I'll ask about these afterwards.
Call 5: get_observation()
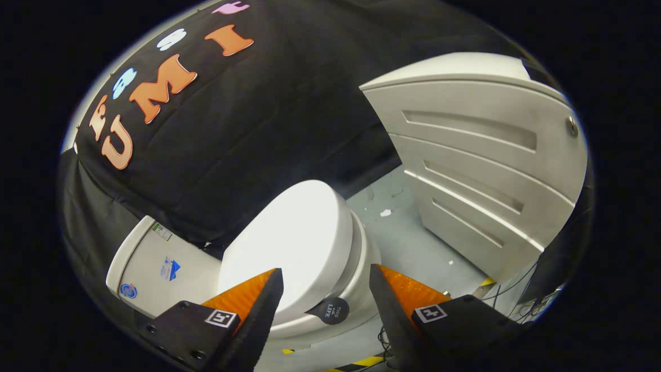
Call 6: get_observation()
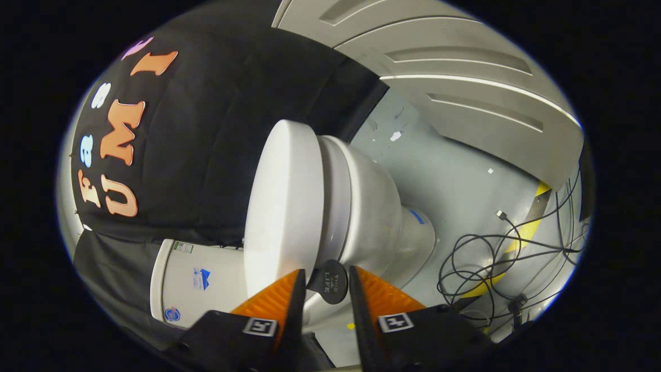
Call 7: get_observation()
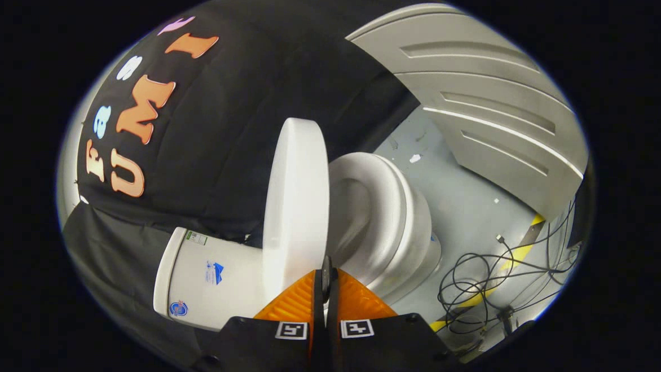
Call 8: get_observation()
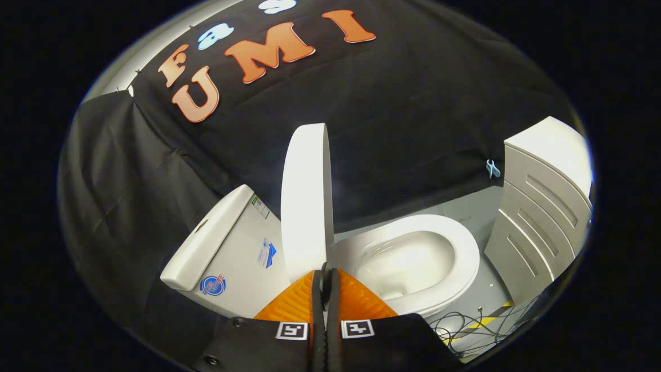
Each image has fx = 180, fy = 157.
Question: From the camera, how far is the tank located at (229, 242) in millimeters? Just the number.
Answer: 300

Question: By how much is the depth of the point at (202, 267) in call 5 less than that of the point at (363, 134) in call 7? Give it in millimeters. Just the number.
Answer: 677

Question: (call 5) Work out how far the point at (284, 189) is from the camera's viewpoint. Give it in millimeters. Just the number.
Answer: 1061

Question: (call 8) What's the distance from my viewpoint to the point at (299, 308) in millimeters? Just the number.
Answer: 80

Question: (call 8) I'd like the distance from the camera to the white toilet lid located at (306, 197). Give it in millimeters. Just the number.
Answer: 144

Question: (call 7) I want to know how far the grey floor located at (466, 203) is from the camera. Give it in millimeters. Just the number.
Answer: 519

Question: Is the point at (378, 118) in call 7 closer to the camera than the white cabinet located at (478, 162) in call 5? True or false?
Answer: False

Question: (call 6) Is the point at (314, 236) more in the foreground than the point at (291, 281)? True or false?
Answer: False

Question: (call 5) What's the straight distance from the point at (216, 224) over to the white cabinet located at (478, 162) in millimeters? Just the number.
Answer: 1303

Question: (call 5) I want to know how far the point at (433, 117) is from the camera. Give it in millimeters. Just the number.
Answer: 228

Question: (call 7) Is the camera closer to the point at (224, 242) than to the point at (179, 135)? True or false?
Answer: True

